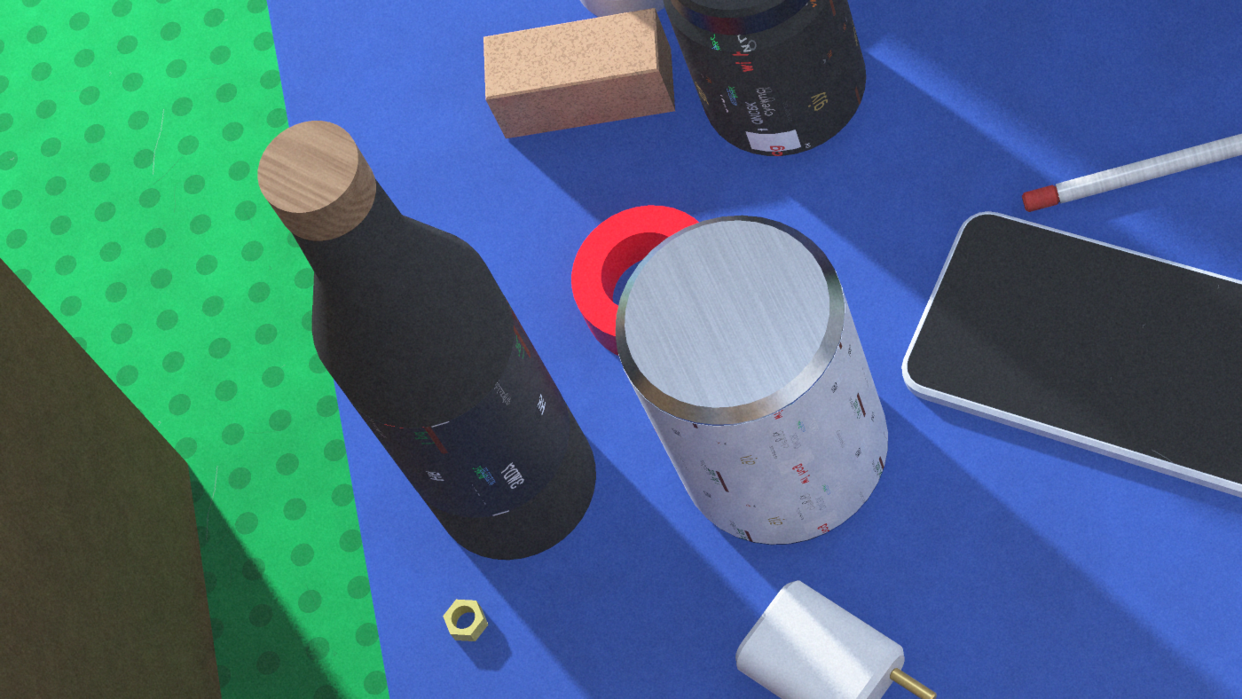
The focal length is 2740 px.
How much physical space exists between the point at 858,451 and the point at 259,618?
812mm

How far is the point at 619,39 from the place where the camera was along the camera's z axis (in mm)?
1017

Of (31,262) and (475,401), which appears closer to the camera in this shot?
(475,401)

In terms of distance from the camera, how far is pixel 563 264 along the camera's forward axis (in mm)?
1016

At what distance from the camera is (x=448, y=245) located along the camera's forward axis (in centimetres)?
84.4

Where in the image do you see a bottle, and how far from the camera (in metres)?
[429, 353], 0.838 metres

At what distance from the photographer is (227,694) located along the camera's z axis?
1.641 meters

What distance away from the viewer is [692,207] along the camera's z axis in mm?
1015

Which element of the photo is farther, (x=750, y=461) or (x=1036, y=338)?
(x=1036, y=338)

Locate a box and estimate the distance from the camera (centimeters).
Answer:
(578,74), 101.4 centimeters

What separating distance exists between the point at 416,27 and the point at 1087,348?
0.302 metres

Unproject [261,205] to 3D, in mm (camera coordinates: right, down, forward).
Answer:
(-234, -94, 1789)

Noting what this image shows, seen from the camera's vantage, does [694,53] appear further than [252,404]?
No

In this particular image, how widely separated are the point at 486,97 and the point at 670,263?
16.8 cm

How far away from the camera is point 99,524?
1.507m

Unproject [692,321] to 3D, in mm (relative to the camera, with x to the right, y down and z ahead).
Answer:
(23, -9, 868)

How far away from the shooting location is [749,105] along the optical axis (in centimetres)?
97.8

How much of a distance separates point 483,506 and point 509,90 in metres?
0.175

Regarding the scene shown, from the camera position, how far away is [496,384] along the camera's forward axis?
0.869 meters
